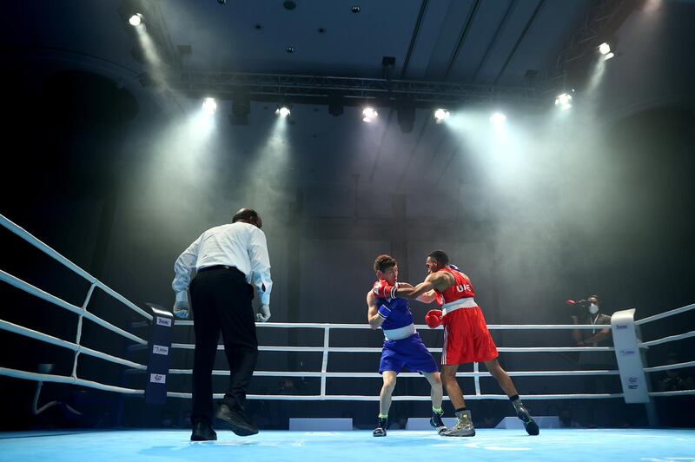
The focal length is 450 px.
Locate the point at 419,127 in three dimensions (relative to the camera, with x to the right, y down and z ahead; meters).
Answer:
(1.27, -1.84, 7.99)

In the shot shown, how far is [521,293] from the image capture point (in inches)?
400

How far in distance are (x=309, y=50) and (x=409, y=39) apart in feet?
4.48

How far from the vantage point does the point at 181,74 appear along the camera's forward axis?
6473 millimetres

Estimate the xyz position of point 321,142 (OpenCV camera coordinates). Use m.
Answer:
(-0.50, -1.66, 8.48)

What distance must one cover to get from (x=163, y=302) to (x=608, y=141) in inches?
354

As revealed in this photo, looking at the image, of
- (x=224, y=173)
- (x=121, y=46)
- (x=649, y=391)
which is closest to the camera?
(x=649, y=391)

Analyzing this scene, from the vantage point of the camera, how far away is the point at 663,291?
285 inches

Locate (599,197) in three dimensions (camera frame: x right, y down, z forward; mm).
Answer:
(4820, -641, 8633)

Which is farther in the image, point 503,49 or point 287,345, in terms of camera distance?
point 287,345

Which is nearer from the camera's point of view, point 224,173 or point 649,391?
point 649,391

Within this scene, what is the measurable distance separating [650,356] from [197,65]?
8.08 m

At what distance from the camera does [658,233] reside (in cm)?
747

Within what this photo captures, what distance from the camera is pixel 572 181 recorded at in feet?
28.9

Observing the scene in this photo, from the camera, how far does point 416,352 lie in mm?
3209

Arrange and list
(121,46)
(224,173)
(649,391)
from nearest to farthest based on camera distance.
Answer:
(649,391)
(121,46)
(224,173)

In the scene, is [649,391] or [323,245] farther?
[323,245]

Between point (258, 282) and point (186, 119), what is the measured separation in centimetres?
619

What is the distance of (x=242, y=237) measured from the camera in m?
2.49

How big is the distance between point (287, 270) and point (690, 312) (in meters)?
7.20

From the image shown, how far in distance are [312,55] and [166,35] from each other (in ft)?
6.33

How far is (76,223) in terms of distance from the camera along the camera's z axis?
336 inches

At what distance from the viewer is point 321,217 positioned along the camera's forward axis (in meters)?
10.4
